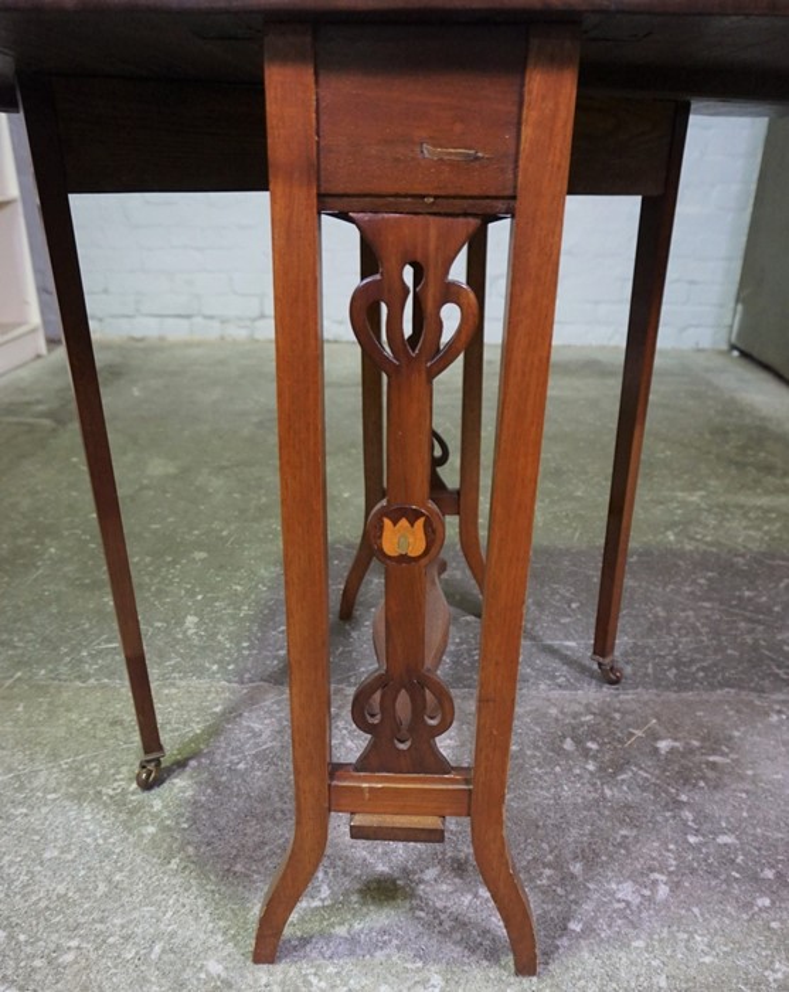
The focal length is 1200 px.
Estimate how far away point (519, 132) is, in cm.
79.7
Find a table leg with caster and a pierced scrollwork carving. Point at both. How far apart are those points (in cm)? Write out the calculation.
Table leg with caster: pixel (88, 407), depth: about 112.9 cm
Pierced scrollwork carving: pixel (410, 478), depth: about 90.7 cm
Gap across the image: about 30.7 cm
Depth gap = 112.9 - 90.7 = 22.2 cm
Distance = sqrt(gap across the image^2 + depth gap^2) = sqrt(30.7^2 + 22.2^2) = 37.9 cm
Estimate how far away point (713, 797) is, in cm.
122.3
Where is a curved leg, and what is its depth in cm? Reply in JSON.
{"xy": [521, 458], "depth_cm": 87.8}
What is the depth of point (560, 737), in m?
1.312
